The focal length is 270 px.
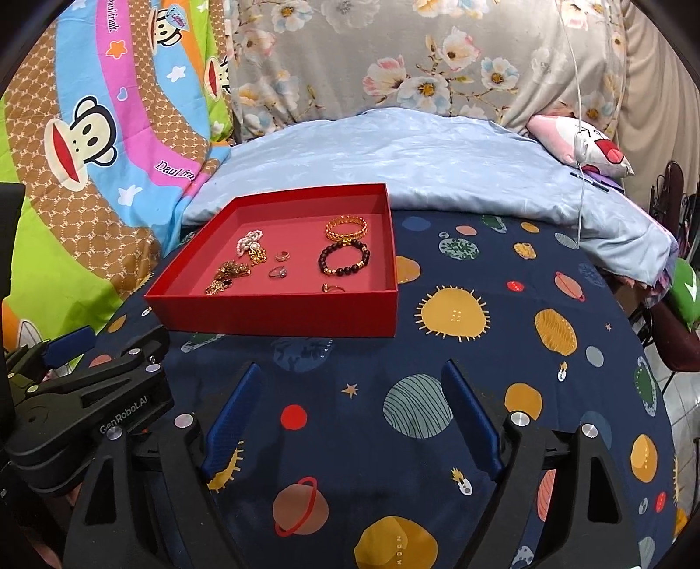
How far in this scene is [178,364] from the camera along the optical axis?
20.5cm

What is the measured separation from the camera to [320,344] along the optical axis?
212 millimetres

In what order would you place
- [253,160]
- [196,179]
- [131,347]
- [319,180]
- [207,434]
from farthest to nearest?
[253,160] → [196,179] → [319,180] → [131,347] → [207,434]

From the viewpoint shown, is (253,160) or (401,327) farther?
(253,160)

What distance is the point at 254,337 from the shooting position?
0.740ft

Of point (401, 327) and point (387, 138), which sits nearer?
point (401, 327)

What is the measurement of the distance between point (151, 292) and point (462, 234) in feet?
1.243

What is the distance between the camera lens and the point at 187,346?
21.7 cm

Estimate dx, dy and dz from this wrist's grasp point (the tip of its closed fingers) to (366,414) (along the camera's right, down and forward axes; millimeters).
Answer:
(9, 45, 42)

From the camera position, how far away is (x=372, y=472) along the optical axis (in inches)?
5.53

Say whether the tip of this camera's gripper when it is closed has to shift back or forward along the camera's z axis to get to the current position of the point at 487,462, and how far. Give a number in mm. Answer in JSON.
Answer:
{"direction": "back", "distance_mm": 67}

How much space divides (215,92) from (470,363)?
1.085 m

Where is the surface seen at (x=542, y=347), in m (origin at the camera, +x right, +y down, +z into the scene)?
(0.167, 0.046, 0.192)

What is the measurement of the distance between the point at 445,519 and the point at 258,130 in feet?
4.313

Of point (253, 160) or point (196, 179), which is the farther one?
point (253, 160)

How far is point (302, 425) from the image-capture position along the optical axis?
0.168m

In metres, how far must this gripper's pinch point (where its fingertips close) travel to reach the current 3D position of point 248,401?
0.054

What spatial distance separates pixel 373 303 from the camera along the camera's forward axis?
193 mm

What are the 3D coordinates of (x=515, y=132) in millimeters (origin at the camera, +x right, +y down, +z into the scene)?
(683, -675, 827)

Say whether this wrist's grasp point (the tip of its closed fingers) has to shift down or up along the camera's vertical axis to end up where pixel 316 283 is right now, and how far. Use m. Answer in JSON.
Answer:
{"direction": "up", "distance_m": 0.048}

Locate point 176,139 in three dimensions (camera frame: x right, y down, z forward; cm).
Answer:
(-44.6, -39.3, 50.0)

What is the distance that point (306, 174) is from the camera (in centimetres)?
47.3

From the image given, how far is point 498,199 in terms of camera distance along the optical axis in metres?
0.360

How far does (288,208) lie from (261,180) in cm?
13.9

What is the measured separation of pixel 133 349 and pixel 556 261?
0.426 metres

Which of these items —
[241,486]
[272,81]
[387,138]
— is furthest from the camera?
[272,81]

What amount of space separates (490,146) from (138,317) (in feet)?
3.163
